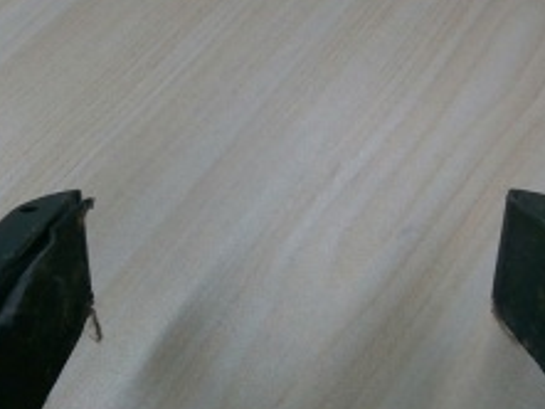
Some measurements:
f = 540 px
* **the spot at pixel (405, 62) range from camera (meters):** 0.151
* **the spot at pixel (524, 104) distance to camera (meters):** 0.142
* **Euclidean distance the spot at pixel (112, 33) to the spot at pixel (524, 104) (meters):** 0.123
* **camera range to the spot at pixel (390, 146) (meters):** 0.140
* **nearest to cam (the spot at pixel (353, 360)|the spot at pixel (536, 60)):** spot at pixel (353, 360)
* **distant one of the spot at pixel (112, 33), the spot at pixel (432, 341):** spot at pixel (112, 33)
